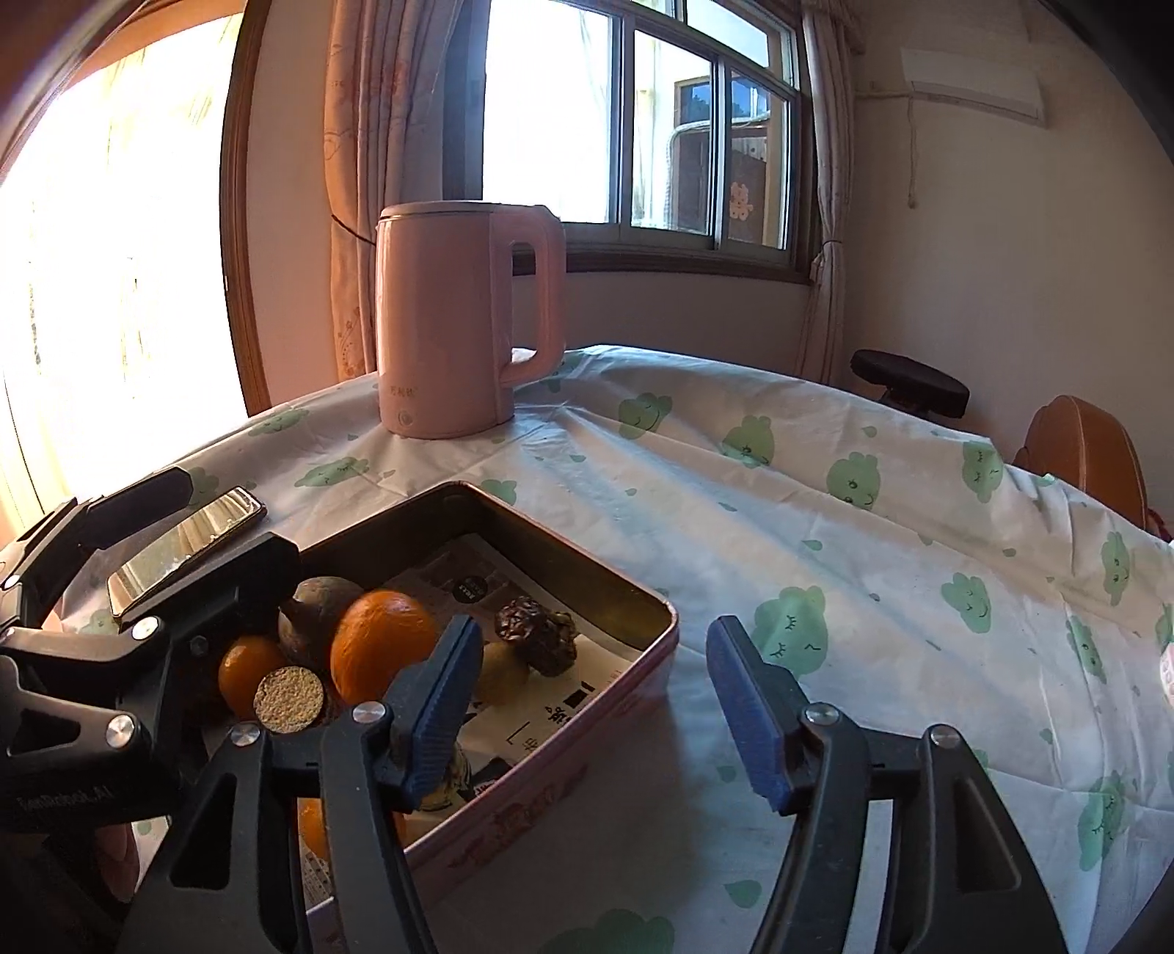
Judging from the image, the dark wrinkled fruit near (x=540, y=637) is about 0.037 m long.
